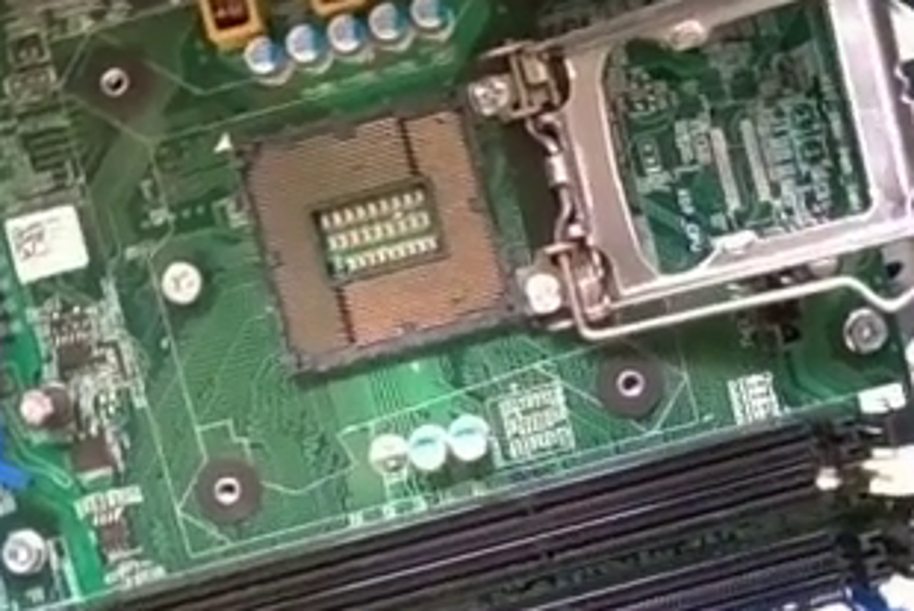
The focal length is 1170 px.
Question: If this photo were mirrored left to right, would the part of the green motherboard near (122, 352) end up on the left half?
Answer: No.

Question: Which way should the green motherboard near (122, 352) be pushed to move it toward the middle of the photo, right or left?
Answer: Right.

